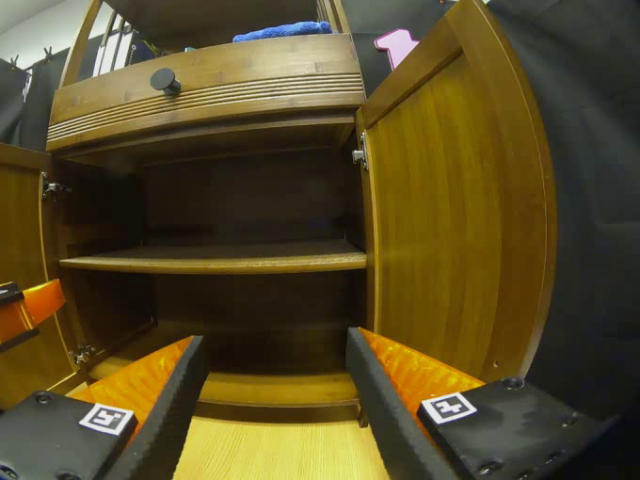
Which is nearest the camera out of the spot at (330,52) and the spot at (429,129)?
Going with the spot at (429,129).
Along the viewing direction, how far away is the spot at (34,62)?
That's 28.2 inches.
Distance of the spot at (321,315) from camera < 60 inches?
Yes.
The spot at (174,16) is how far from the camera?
Around 23.1 inches.
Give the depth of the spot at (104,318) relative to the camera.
21.7 inches, roughly.
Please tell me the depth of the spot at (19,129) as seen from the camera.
About 29.3 inches from the camera.
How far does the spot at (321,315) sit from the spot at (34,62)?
I get 73.2 inches.
